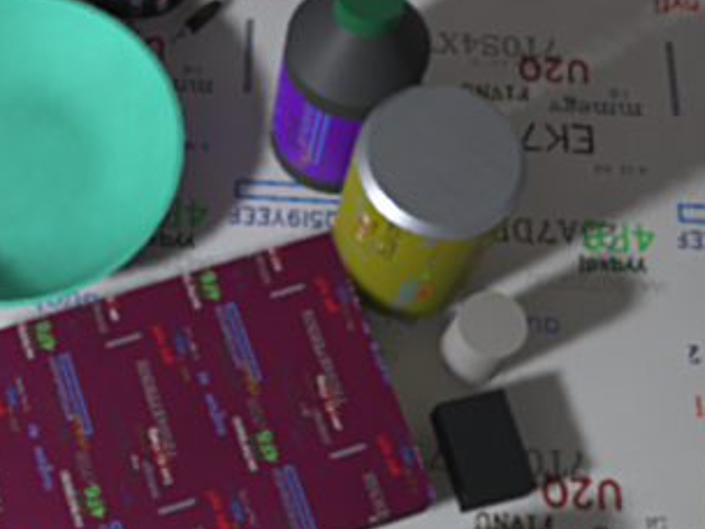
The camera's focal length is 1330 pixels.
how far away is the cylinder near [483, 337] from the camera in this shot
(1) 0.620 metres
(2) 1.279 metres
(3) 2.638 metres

(1) 0.620 metres

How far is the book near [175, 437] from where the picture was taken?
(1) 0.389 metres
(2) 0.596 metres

(2) 0.596 metres

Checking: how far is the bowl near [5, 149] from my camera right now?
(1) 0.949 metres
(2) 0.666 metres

(2) 0.666 metres

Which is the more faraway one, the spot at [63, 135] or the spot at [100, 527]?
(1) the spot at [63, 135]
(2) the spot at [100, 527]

(1) the spot at [63, 135]

